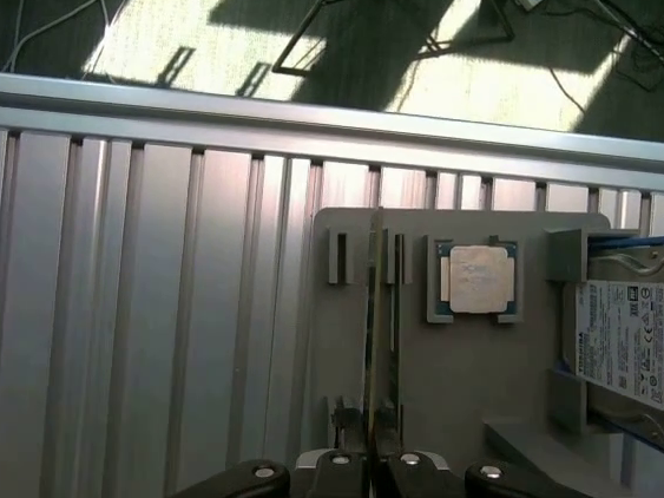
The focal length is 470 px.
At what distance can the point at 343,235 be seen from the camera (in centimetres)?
29.8

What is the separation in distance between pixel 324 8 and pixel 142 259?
1072 mm

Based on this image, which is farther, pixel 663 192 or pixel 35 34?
pixel 35 34

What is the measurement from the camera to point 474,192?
1.062ft

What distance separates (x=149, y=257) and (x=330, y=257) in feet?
0.397

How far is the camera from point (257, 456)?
0.305 metres

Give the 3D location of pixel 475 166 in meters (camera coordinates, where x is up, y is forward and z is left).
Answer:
(0.058, 0.326, -0.101)

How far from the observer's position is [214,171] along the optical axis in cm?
31.4

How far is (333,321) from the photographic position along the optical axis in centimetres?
30.6

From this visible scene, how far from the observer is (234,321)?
309mm

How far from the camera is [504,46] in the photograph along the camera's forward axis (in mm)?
1208

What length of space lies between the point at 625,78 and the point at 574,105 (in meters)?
0.166

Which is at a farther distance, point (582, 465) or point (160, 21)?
point (160, 21)

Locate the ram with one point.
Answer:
(380,325)

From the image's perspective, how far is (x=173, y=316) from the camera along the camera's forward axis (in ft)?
1.005

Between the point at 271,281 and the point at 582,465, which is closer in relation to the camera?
the point at 582,465

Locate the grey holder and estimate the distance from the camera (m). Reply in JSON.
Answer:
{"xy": [468, 384], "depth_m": 0.309}

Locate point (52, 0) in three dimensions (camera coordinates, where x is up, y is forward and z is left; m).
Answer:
(0.607, 1.144, 0.683)

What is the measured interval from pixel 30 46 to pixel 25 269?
43.67 inches
